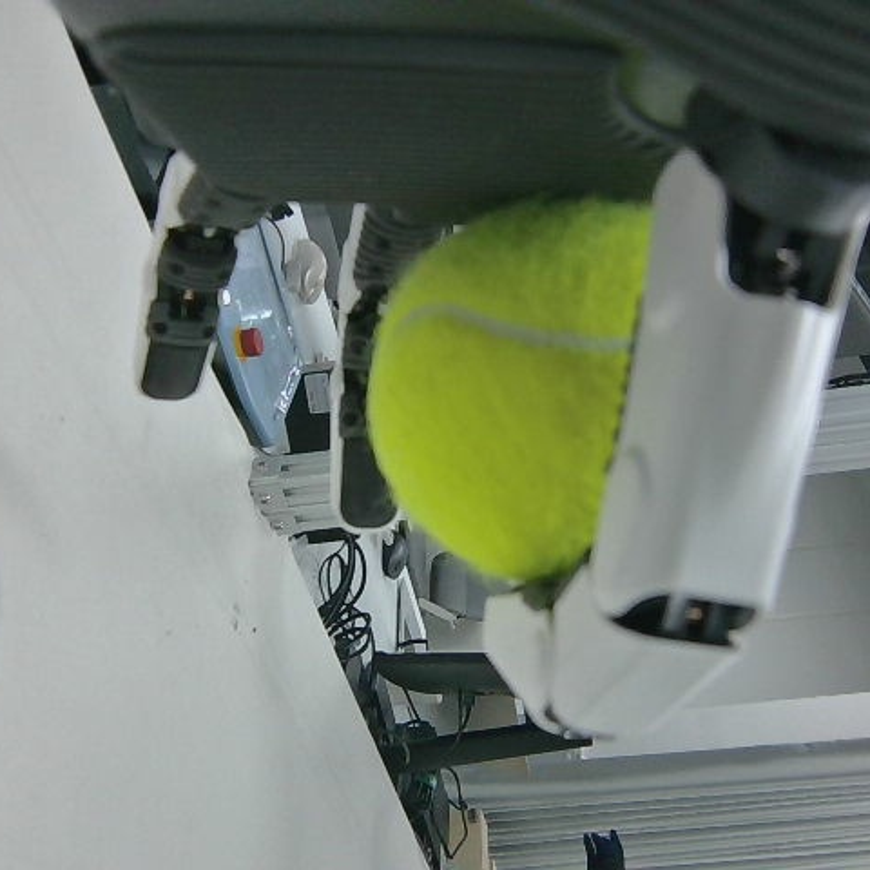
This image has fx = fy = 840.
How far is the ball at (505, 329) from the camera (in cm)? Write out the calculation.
Physical size: about 4.8 cm
Edge pixels: (467, 560), (526, 204)
Size in pixels = sqrt((526 - 467)^2 + (560 - 204)^2) = 361 px
Depth = focal length * physical size / size in pixels = 840 * 4.8 / 361 = 11.2 cm
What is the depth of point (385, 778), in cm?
97.5
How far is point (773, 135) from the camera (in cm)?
6.9
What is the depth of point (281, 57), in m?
0.082
